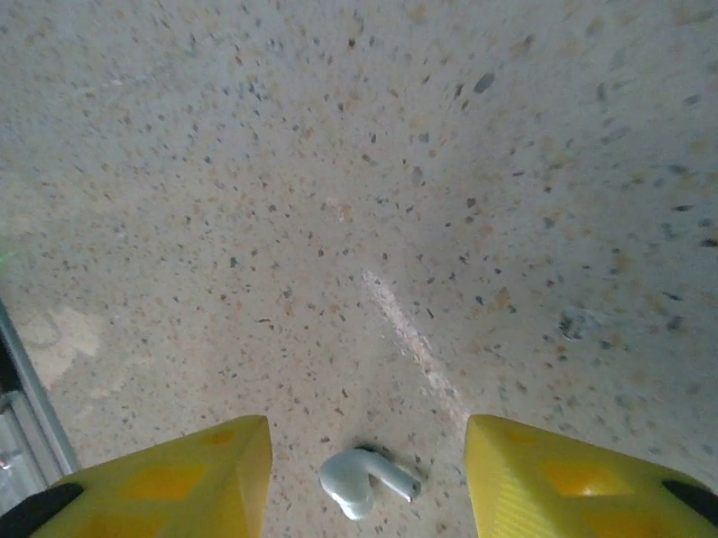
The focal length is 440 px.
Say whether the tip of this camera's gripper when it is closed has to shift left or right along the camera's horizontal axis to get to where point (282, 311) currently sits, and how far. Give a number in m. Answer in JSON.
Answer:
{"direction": "left", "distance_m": 0.029}

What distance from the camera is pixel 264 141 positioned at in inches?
5.79

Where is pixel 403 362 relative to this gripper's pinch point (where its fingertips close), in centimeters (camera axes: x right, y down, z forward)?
(1.2, -0.7, 4.2)

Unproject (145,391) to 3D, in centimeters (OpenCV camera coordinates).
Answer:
(-10.4, 5.7, 21.0)

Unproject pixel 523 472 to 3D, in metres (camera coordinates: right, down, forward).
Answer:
(0.024, 0.030, 0.065)

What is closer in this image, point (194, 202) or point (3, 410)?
point (194, 202)

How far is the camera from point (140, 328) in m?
0.20

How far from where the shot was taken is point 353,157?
0.13 m

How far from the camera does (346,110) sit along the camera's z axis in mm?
130

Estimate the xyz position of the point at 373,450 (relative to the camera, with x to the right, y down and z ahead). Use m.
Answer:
(0.004, 0.059, 0.147)

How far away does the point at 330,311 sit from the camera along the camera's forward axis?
145mm

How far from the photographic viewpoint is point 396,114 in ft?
0.40

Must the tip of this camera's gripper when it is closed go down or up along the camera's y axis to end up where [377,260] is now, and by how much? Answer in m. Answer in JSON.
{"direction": "up", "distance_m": 0.038}

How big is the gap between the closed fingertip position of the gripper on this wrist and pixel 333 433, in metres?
0.07

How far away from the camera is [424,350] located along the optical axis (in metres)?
0.13

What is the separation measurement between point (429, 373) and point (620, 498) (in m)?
0.07

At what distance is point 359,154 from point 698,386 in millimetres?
102

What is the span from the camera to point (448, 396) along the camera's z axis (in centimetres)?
12.9

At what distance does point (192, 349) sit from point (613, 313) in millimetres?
157

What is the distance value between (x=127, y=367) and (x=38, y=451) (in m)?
0.14

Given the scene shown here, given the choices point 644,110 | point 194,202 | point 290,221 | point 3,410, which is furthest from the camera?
point 3,410

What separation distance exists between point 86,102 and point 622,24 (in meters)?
0.21

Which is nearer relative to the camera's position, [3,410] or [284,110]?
[284,110]

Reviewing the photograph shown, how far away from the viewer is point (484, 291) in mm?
118

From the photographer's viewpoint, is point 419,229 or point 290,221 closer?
point 419,229

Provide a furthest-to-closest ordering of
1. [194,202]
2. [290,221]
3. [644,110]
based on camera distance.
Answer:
1. [194,202]
2. [290,221]
3. [644,110]

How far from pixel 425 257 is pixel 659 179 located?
2.27 inches
